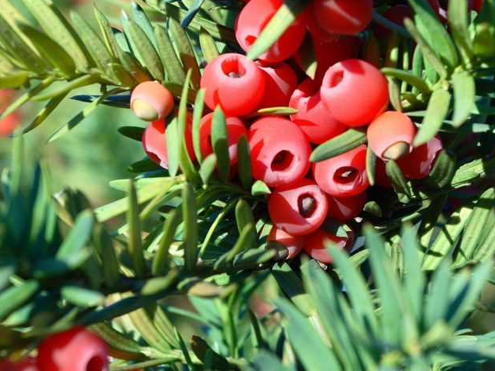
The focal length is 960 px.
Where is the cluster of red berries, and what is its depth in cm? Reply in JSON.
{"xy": [294, 141], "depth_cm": 15.0}
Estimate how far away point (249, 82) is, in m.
0.149
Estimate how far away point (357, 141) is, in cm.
14.8
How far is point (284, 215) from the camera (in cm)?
15.3
